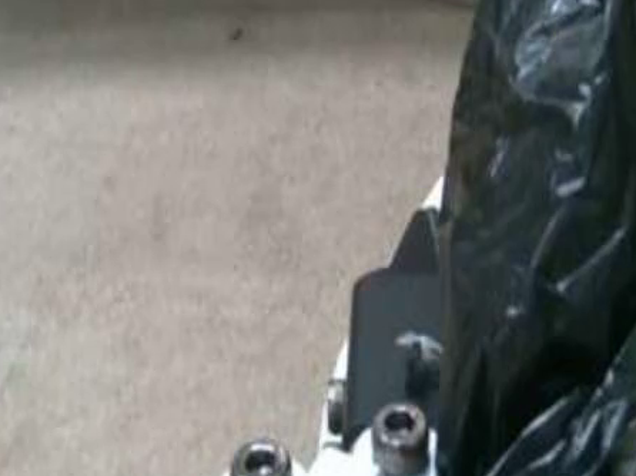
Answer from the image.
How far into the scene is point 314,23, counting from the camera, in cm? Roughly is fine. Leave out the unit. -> 78
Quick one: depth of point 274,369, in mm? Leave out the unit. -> 512
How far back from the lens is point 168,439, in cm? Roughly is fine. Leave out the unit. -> 49
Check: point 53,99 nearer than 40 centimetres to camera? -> nope
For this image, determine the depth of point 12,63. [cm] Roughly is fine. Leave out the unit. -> 81
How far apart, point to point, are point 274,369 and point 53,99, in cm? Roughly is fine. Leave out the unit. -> 39
